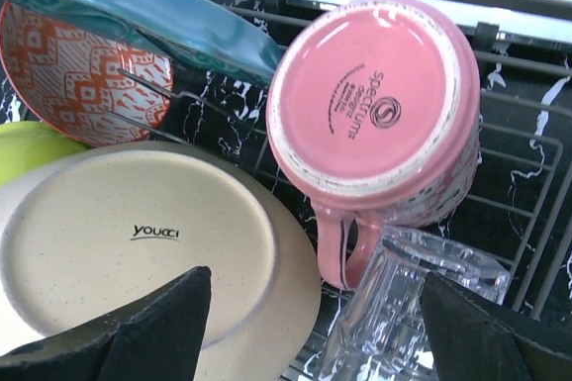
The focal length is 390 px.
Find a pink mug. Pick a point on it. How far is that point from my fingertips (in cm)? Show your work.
Where the fingertips would meet: pixel (312, 279), depth ~ 14.9 cm
Pink mug: pixel (373, 105), depth ~ 14.8 cm
Forward = object depth - fingertip depth = 14.8 - 14.9 = -0.1 cm
Right of the fingertips ~ 2.4 cm
Down from the fingertips ~ -6.7 cm
Straight-line distance = sqrt(forward**2 + right**2 + down**2) = sqrt((-0.1)**2 + 2.4**2 + (-6.7)**2) = 7.1 cm
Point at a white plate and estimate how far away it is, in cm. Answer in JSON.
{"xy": [100, 225], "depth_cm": 20.4}
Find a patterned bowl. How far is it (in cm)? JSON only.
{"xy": [60, 66], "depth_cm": 30.0}
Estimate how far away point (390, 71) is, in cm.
14.6
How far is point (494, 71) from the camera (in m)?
0.27
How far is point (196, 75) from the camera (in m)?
0.35
